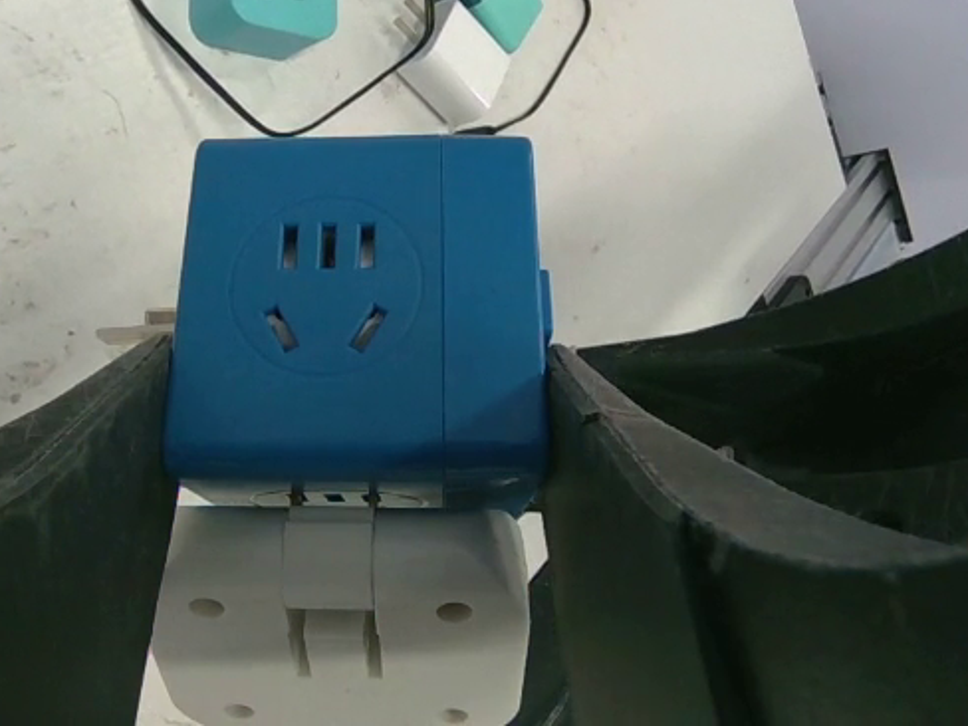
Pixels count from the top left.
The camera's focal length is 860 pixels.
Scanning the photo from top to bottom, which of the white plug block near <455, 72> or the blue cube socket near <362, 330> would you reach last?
the blue cube socket
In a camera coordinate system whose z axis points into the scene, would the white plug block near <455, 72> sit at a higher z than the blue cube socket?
yes
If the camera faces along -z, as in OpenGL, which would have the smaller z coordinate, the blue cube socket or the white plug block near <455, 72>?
the white plug block
